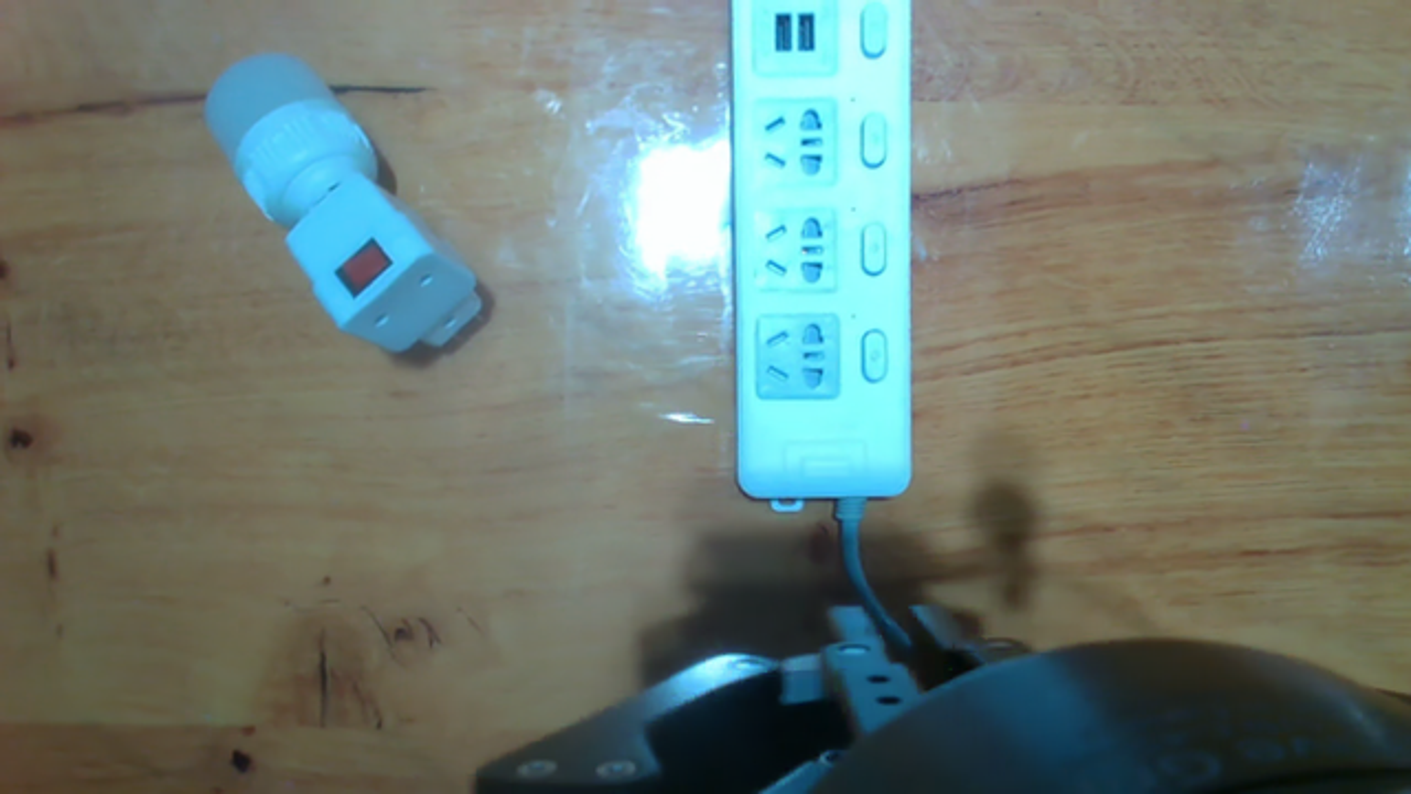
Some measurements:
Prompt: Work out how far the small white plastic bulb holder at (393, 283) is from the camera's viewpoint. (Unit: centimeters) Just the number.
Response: 34.7

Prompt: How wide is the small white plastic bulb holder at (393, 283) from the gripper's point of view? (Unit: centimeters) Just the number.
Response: 3.9

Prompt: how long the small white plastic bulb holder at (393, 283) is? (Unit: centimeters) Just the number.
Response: 12.8

